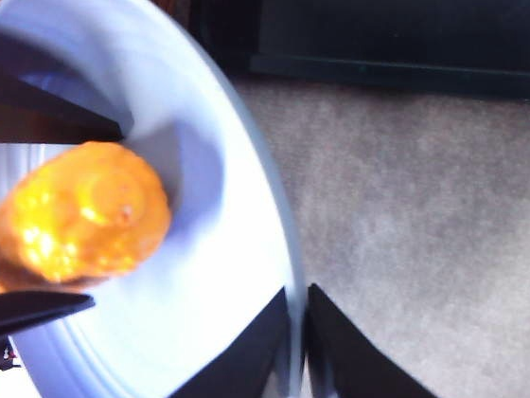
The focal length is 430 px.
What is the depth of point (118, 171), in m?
0.13
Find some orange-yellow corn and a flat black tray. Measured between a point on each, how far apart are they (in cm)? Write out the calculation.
Orange-yellow corn: at (83, 215), depth ≈ 12.3 cm
Flat black tray: at (414, 26), depth ≈ 18.6 cm
Difference in the image plane ≈ 13.7 cm
Depth difference = 18.6 - 12.3 = 6.3 cm
Distance = √(difference in the image plane² + depth difference²) = √(13.7² + 6.3²) = 15.1 cm
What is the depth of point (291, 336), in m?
0.10
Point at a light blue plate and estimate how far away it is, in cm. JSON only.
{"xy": [225, 282], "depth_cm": 14.3}
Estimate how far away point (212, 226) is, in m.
0.14
